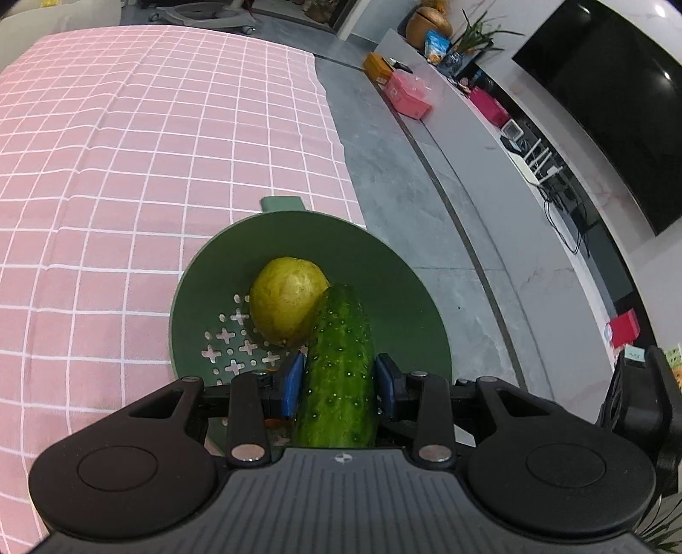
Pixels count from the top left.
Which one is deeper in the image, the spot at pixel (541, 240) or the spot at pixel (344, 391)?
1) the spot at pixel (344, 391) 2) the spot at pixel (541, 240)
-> 2
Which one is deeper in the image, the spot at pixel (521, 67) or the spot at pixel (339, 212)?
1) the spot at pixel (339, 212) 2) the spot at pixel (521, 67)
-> 2
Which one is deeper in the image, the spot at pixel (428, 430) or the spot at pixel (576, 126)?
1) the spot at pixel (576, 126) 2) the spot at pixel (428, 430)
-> 1
